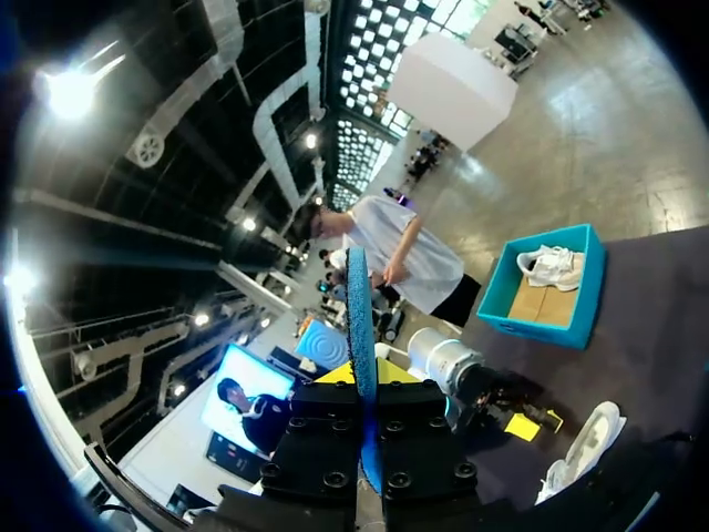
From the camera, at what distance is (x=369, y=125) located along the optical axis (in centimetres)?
624.3

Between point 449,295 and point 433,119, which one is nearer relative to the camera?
point 449,295

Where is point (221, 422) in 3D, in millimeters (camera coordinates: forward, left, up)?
(1576, 1461, -1472)

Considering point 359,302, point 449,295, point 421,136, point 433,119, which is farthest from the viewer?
point 421,136

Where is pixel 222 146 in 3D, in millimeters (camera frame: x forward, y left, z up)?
(3399, 2901, 2460)

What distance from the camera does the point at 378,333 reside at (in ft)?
12.585

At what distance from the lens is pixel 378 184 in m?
7.013

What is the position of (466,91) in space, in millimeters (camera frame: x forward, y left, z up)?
(3518, -2049, 3837)

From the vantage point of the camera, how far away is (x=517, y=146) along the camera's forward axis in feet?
9.279

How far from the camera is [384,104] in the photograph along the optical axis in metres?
5.326

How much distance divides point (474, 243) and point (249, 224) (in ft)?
17.949

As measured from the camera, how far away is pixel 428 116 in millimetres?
4814

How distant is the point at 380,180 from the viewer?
6.969 m

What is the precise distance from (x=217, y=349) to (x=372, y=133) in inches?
321.12

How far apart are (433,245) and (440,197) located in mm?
4495

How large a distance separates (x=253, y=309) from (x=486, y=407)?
7113mm

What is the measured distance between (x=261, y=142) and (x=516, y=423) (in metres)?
5.816

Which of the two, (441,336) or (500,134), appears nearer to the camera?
(441,336)

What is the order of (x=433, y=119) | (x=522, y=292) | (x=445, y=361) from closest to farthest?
(x=445, y=361)
(x=522, y=292)
(x=433, y=119)

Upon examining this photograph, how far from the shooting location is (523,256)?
649 millimetres

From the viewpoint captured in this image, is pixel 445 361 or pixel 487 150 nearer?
pixel 445 361

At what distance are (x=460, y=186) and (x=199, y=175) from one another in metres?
5.338

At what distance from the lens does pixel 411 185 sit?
700.7 cm
